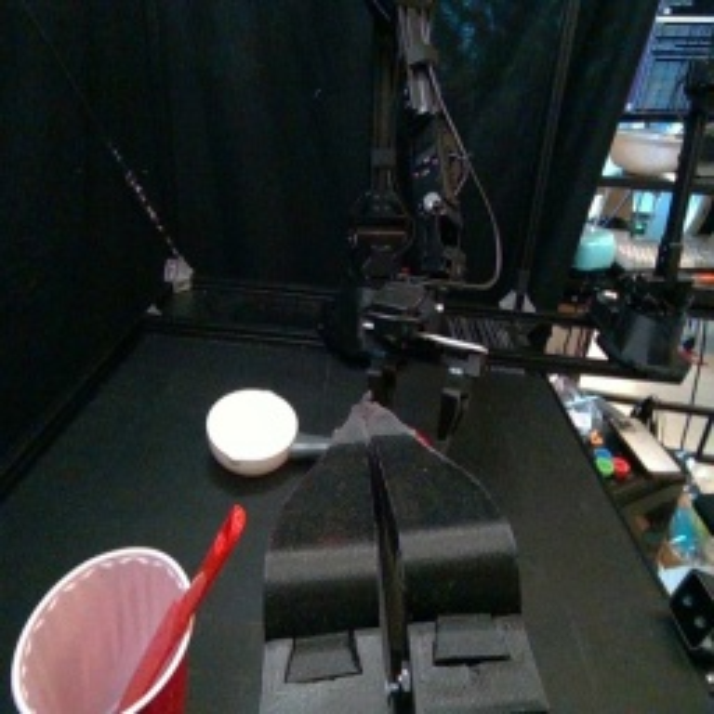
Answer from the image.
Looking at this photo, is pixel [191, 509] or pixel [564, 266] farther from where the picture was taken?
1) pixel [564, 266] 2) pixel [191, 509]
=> 1
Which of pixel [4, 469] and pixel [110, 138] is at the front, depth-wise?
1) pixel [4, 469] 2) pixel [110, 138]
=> 1
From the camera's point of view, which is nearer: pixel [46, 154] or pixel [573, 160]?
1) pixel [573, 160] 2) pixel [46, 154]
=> 2
